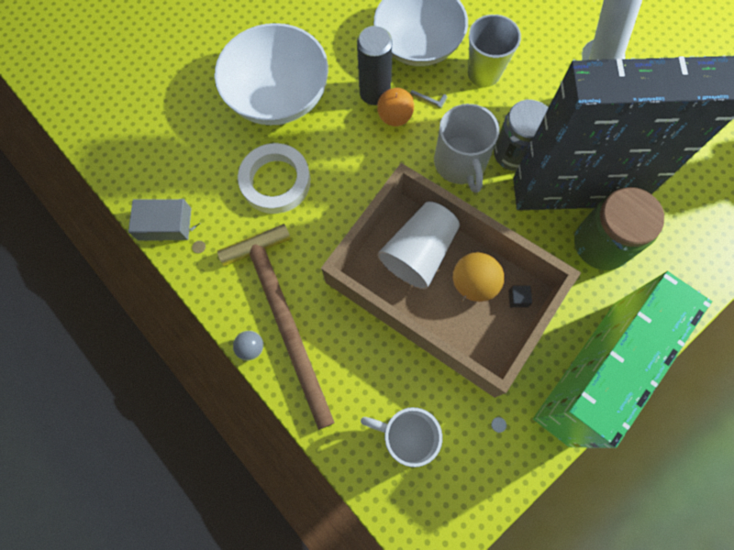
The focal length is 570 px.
Query: What's the z-distance of the bowl near (423, 28) from the camera?
[1] 9cm
[2] 45cm
[3] 99cm
[4] 21cm
Result: 3
Query: which is nearer, the box near (622, 364) or the mug near (410, 435)
[1] the mug
[2] the box
Result: 2
Query: What depth would a depth sensor at the camera report for point (167, 323)?
[1] 65cm
[2] 153cm
[3] 100cm
Result: 2
Query: Compare point (716, 542) with the jar near (619, 228): which one is closer to the camera?
[1] point (716, 542)
[2] the jar near (619, 228)
Result: 1
Query: Is point (644, 169) or is point (349, 19) the farther one from the camera?
[1] point (644, 169)
[2] point (349, 19)
Result: 2
Query: What depth does the camera see point (548, 402) at?
[1] 44cm
[2] 78cm
Result: 2
